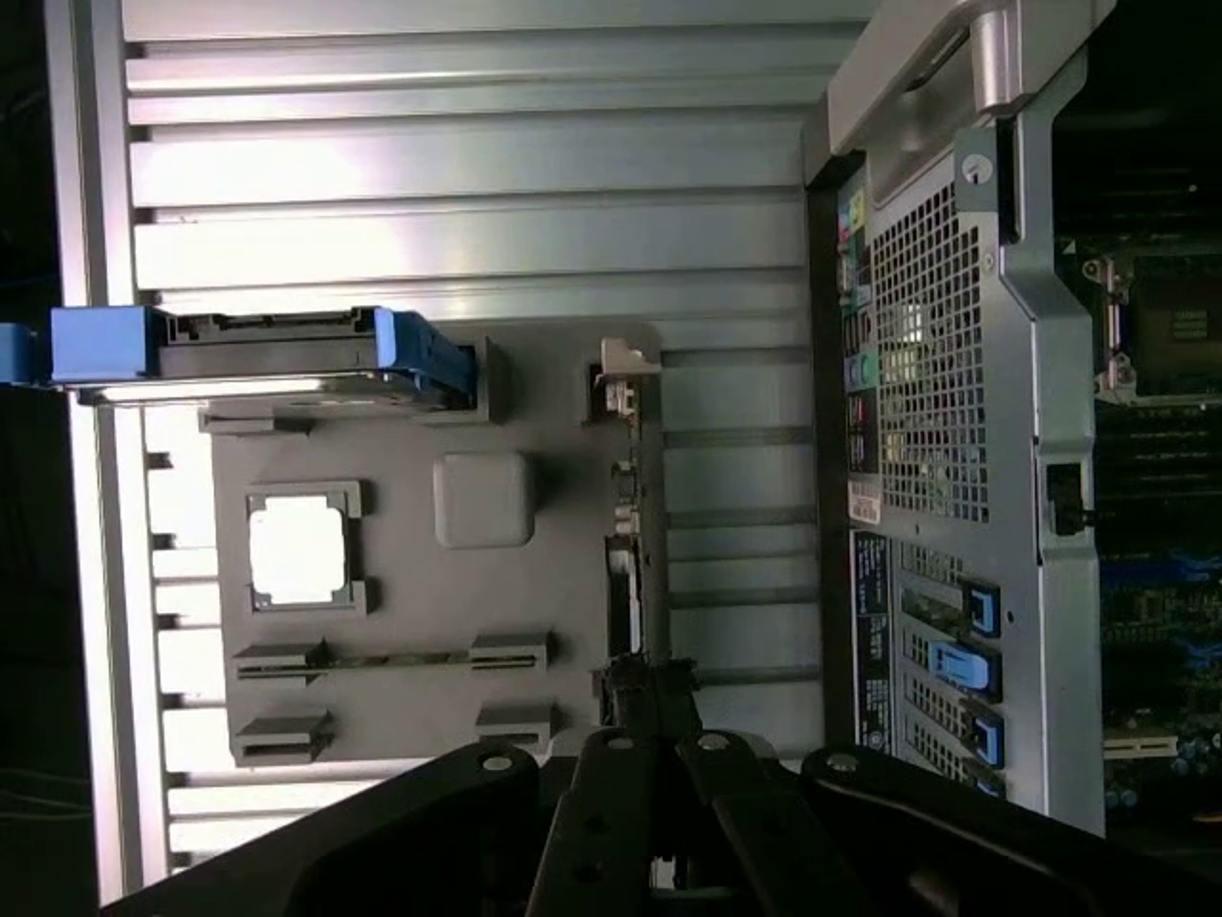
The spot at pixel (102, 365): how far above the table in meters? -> roughly 0.160 metres
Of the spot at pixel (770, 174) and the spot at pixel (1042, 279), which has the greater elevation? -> the spot at pixel (1042, 279)
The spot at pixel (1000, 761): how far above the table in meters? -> roughly 0.146 metres
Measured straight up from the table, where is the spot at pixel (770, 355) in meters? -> roughly 0.000 metres
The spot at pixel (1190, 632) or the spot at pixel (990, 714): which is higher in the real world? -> the spot at pixel (990, 714)
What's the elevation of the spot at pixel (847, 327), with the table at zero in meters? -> roughly 0.020 metres
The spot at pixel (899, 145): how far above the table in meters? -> roughly 0.069 metres
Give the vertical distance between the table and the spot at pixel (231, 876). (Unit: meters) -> roughly 0.294 metres
